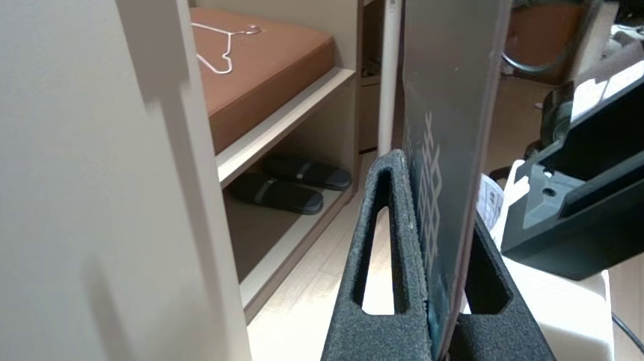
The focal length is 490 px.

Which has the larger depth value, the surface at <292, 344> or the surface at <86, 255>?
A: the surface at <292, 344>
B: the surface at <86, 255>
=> A
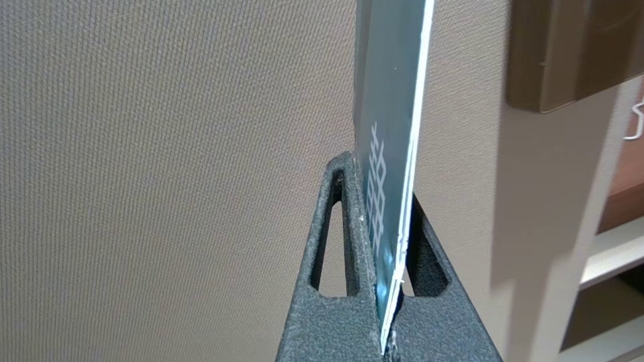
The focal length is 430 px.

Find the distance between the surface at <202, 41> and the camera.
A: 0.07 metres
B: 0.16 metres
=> B
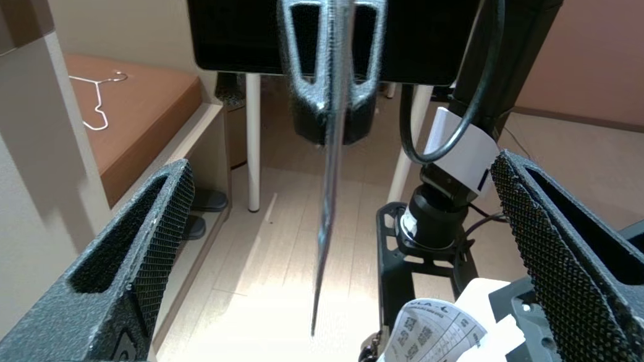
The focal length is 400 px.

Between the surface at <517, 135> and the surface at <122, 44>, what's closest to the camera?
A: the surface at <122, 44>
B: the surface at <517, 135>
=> A
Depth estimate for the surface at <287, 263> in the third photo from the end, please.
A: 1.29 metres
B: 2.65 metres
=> A
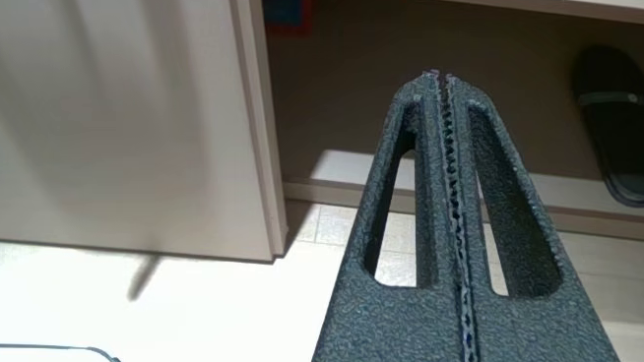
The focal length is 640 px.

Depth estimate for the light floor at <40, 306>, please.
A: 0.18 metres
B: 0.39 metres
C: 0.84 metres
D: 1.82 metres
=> C
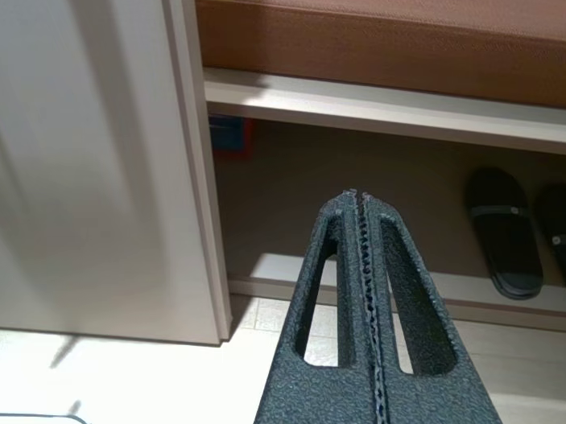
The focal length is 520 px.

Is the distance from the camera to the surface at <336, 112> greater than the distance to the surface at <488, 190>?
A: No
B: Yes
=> A
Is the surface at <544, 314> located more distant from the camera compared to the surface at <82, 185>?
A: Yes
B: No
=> A
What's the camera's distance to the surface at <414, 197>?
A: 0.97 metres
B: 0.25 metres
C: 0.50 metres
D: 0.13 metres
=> A
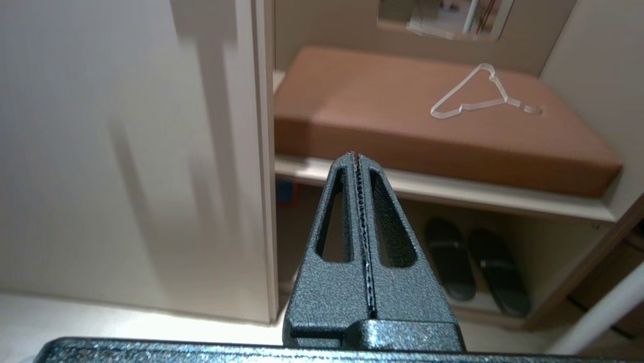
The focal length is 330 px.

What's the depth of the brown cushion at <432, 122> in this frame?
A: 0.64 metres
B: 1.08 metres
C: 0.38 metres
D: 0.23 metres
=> A
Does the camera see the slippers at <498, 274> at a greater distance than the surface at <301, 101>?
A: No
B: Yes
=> B
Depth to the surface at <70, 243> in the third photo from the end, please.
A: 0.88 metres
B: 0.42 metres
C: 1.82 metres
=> A
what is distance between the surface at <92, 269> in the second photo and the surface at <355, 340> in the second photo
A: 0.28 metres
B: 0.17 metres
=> B
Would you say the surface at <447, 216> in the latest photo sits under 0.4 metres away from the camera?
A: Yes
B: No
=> B
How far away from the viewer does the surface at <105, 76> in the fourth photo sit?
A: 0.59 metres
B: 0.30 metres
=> A
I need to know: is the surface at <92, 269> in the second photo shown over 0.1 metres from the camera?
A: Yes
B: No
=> A
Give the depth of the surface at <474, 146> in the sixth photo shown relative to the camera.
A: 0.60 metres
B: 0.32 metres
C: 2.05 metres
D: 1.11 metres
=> A
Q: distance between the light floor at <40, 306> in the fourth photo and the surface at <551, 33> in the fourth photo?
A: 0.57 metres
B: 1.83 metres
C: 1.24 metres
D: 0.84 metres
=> D
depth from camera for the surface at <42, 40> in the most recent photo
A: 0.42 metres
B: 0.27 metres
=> A
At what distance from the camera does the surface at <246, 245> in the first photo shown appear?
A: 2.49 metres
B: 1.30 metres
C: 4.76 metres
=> B
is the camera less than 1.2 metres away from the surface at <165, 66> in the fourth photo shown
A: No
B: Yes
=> B
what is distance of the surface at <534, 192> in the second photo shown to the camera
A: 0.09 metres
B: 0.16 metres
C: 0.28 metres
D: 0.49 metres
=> C
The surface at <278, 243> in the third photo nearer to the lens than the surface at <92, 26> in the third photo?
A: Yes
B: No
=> B
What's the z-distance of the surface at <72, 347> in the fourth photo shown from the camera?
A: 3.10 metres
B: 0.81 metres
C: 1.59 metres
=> B
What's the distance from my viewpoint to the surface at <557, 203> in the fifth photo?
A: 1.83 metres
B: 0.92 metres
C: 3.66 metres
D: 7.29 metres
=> B
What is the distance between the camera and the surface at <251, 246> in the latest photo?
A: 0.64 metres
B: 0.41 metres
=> A
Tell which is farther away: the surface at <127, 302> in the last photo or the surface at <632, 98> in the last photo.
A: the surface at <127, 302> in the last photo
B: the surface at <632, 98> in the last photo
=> A
